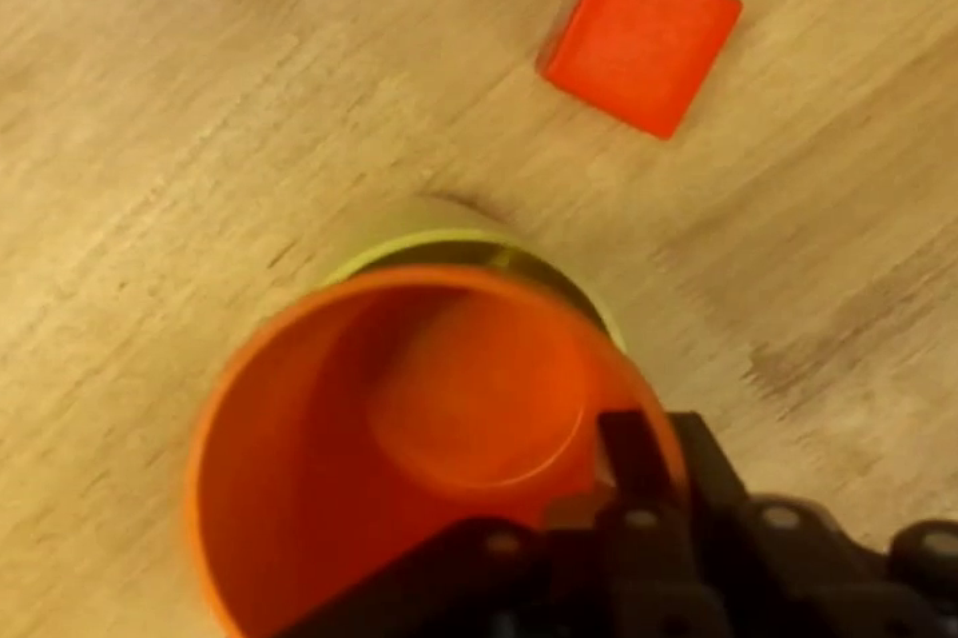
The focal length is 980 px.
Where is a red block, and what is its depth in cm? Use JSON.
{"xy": [629, 56], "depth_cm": 23.7}
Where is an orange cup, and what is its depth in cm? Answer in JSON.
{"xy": [409, 397], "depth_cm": 22.2}
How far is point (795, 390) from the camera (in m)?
0.300
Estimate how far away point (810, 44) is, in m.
0.264
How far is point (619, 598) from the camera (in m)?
0.102
